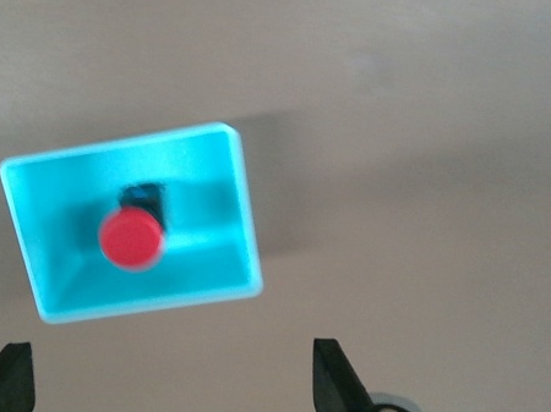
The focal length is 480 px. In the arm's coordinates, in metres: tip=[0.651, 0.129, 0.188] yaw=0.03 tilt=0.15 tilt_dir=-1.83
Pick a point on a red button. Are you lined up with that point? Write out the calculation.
Red button: at (130, 234)
Spot straight below the gripper: (203, 193)
Gap right in the image ≈ -0.040 m
Gap up in the image ≈ -0.002 m
Image right, in the arm's axes = (cos(yaw), sin(yaw)) = (cos(0.03), sin(0.03)) = (1.000, 0.030)
Image up, in the arm's axes = (-sin(yaw), cos(yaw)) = (-0.030, 1.000)
Move = gap right * image right + gap up * image up = -0.040 * (1.000, 0.030) + (-0.002) * (-0.030, 1.000) = (-0.040, -0.003) m
Goal = tip + move = (0.651, 0.129) + (-0.040, -0.003) = (0.611, 0.126) m
Distance to move = sqrt((-0.040)^2 + (-0.003)^2) = 0.040 m
Lined up (within 0.02 m)? 0.040 >= 0.02, so no
